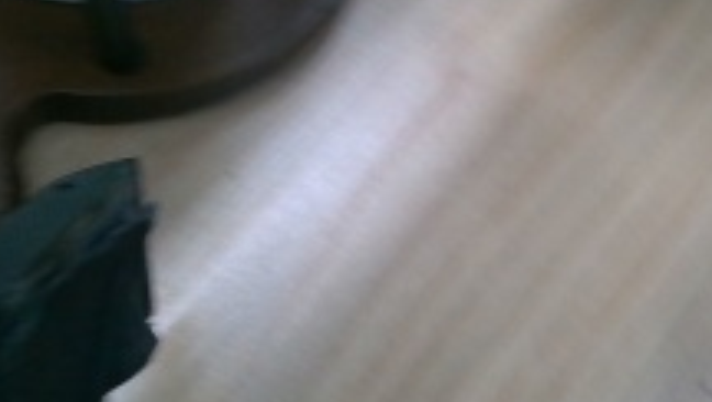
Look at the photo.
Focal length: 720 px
distance camera to point (588, 153):
15.4 centimeters
point (60, 172) z-depth:
13.5 centimeters
the pale wood-grain table at (496, 288) depth:
13.8 centimeters
point (423, 400) camera range:
12.8 centimeters
point (660, 219) z distance from camera:
15.0 centimeters
viewer distance to point (64, 14):
13.5 centimeters
point (347, 84) → the pale wood-grain table at (496, 288) length:
5.2 centimeters
